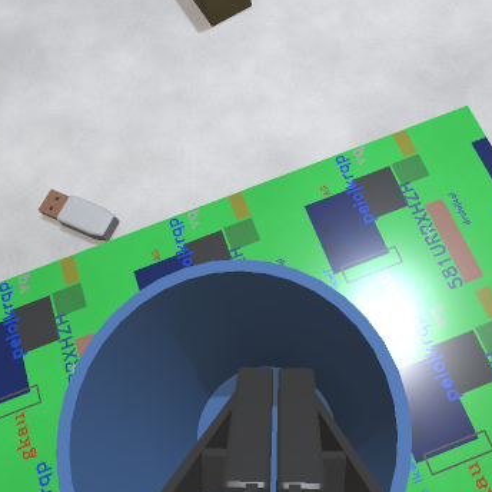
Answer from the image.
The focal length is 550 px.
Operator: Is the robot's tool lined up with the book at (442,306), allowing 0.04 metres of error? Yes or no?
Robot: No.
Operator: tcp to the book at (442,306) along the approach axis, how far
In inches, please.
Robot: About 3.8 inches, forward only.
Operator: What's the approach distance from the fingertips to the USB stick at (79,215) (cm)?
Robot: 15.3 centimetres.
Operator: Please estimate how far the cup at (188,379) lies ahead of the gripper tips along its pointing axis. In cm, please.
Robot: 6.1 centimetres in the pointing direction.
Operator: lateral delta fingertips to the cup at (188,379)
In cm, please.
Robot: Around 2.8 centimetres to the left.
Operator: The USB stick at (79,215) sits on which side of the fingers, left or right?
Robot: Left, judging by the image.
